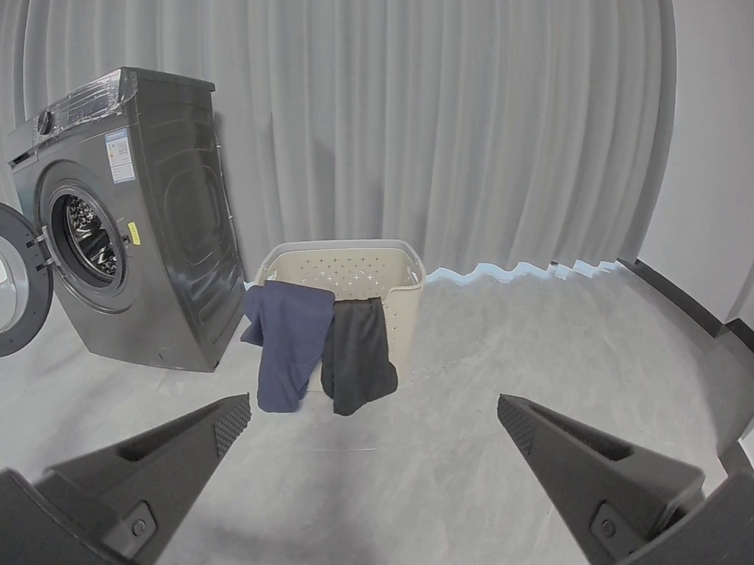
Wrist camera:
[request] On the screen, which way vertically is the black garment at (358,372) from the basket at (351,268)? Up or down?
[reply] Down
[request] Based on the image, is the black garment at (358,372) less than 24 cm across? (yes/no)
[reply] Yes
[request] Going from the black garment at (358,372) to the navy garment at (289,317), what are the camera-frame left/right, up/down and forward/back distances? Roughly is fine.
[reply] Left 13 cm / up 13 cm / back 5 cm
